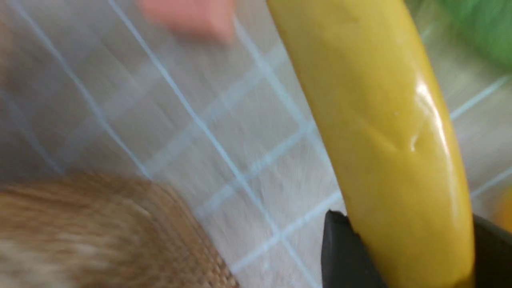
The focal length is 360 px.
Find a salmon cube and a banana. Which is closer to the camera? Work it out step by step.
Salmon cube: pixel (188, 16), depth ~ 17.4 cm
Banana: pixel (384, 119), depth ~ 8.6 cm
Depths: 8.6 < 17.4
Answer: banana
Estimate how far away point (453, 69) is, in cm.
18.8
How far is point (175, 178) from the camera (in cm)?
22.7
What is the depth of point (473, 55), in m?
0.185
